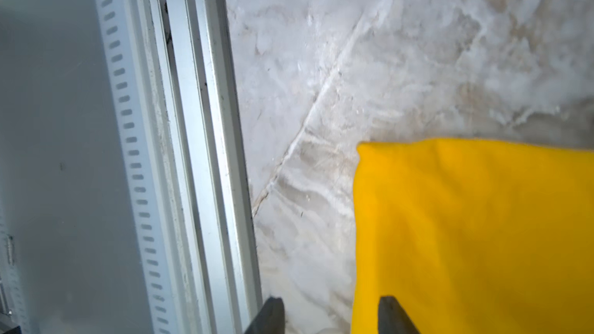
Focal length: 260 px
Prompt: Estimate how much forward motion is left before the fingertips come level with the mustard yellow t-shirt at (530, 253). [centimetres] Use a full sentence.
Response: The fingertips would come level with the mustard yellow t-shirt at (530, 253) after a forward move of 2.5 cm.

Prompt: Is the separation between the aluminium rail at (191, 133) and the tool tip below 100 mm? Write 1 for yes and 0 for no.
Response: 0

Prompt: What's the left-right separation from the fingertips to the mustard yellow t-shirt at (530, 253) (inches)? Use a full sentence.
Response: With respect to the gripper tips, the lateral displacement of the mustard yellow t-shirt at (530, 253) is 3.4 in right.

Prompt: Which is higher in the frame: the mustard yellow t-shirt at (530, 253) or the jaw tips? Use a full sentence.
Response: In the frame, the mustard yellow t-shirt at (530, 253) appears higher than the jaw tips.

